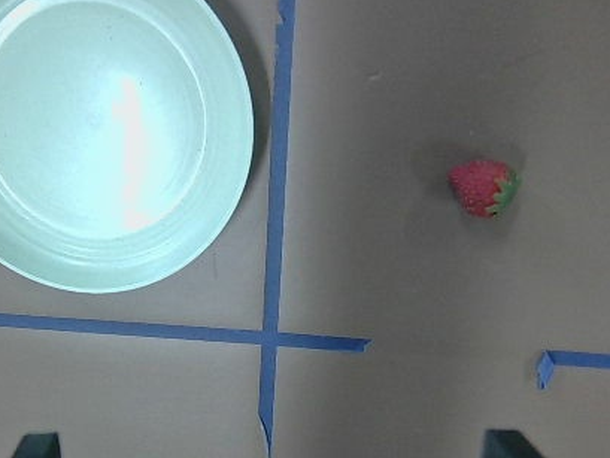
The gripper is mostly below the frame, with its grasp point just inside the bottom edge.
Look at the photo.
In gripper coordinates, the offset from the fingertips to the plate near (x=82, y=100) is 96 mm to the left, 88 mm up and 265 mm forward.
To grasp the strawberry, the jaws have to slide right.
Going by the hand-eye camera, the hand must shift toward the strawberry up.
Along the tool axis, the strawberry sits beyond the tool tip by 226 mm.
